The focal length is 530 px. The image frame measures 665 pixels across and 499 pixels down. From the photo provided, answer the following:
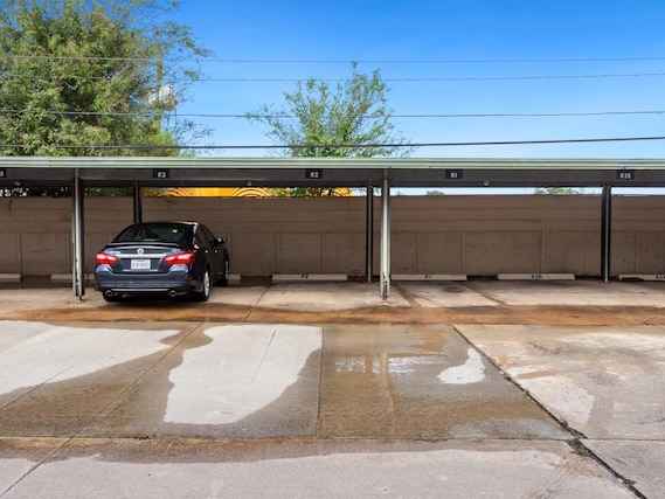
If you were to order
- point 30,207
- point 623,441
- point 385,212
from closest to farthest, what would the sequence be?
point 623,441 < point 385,212 < point 30,207

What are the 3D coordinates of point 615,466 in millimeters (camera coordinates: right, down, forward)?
(1886, 1451, 3578)

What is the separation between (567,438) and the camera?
4040 mm

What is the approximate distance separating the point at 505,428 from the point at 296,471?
178 centimetres

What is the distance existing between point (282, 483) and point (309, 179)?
8.72 m

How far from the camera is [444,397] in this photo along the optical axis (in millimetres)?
4940

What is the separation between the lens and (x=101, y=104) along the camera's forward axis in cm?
1531

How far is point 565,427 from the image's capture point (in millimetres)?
4269

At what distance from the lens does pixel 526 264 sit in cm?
1453

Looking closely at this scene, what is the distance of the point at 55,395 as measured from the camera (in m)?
4.89

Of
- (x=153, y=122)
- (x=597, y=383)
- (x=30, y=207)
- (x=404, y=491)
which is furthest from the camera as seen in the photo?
(x=153, y=122)

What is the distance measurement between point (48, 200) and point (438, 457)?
535 inches

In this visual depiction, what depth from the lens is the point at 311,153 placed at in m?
19.9

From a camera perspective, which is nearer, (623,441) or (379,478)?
(379,478)

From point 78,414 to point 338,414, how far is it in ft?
7.26

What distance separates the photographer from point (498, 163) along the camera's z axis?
31.1 ft

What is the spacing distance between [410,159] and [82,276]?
676 cm

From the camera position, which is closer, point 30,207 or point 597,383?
point 597,383

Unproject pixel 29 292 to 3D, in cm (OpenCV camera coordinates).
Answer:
(-662, 95, 1134)

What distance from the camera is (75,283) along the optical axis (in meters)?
10.4

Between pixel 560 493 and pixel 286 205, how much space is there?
38.3ft

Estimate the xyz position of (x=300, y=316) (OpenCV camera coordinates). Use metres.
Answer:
(-0.54, 1.13, 8.89)

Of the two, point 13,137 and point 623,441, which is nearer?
point 623,441
